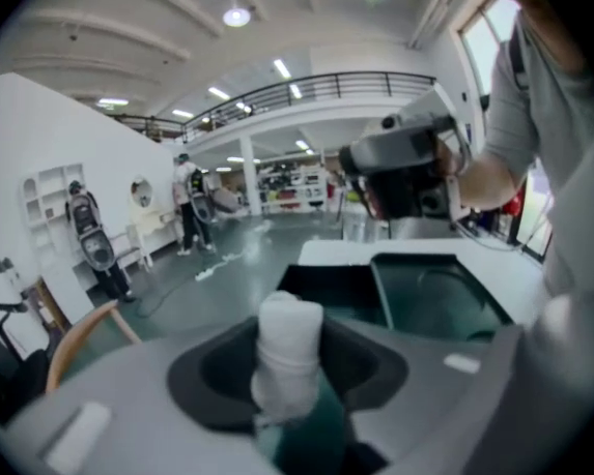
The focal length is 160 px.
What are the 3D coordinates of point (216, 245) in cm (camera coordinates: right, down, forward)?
(-141.1, 14.2, 251.5)

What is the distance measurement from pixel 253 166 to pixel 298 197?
5.192 ft

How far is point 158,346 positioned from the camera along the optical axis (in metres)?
0.06

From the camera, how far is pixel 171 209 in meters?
2.64

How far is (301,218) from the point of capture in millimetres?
3796

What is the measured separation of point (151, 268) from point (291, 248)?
7.315ft

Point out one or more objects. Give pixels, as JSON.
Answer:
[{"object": "roll", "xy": [290, 344]}]

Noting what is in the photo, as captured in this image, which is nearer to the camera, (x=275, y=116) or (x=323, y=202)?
(x=275, y=116)

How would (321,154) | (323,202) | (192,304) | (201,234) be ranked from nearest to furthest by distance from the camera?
1. (192,304)
2. (201,234)
3. (321,154)
4. (323,202)

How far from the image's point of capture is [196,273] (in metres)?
1.67

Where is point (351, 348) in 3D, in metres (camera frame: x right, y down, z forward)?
(0.030, 0.059, 0.071)

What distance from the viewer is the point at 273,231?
118.04 inches

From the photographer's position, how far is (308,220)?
3521mm

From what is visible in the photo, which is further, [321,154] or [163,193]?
[321,154]

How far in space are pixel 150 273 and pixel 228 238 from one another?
148.6 cm

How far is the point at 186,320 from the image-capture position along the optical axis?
100.4 cm

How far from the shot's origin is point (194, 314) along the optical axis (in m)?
1.08

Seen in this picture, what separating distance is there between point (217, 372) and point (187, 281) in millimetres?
1949
